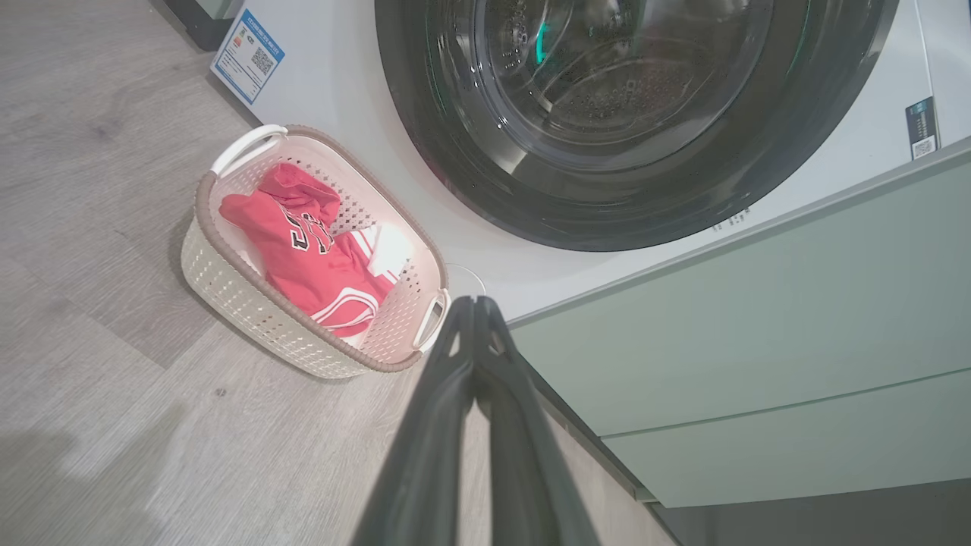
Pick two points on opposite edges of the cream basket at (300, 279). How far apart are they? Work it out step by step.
True span ≈ 26.7 cm
Edge pixels: (250, 337), (381, 187)
Span in the image = √((381 - 250)² + (337 - 187)²) = 199 px
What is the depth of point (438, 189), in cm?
56.9
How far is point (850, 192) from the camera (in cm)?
44.8
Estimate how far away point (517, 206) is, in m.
0.508
